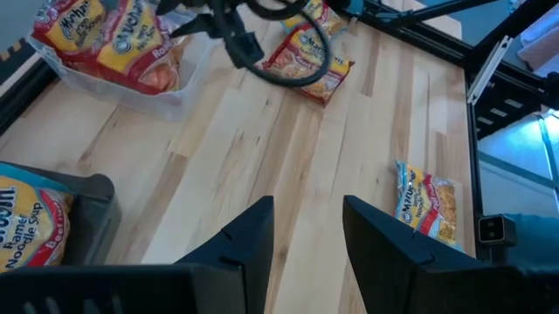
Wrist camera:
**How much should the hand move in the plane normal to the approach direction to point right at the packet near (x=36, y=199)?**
left by 25.1 cm; down by 7.5 cm

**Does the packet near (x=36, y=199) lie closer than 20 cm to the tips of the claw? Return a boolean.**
false

